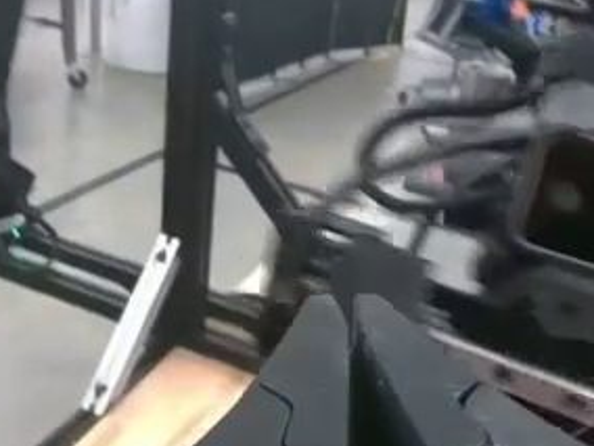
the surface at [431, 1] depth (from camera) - 4.82 m
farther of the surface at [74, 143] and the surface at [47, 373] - The surface at [74, 143]
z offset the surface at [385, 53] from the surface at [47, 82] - 1.08 m
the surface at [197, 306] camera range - 0.60 m
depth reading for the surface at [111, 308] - 0.63 m
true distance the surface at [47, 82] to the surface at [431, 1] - 2.70 m
